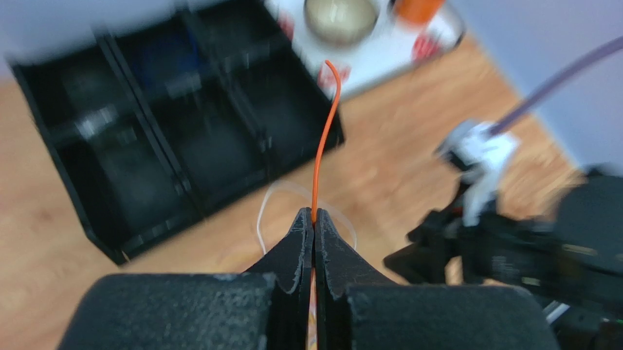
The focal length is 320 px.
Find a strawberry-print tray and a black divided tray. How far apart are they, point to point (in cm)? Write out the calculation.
Strawberry-print tray: pixel (399, 46), depth ≈ 60.5 cm
Black divided tray: pixel (180, 108), depth ≈ 47.6 cm
Difference in the image plane ≈ 39.3 cm
Depth difference = 60.5 - 47.6 = 12.9 cm
Distance = √(difference in the image plane² + depth difference²) = √(39.3² + 12.9²) = 41.4 cm
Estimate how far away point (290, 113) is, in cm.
53.4
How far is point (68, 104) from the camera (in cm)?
48.5
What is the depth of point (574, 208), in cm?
17.6
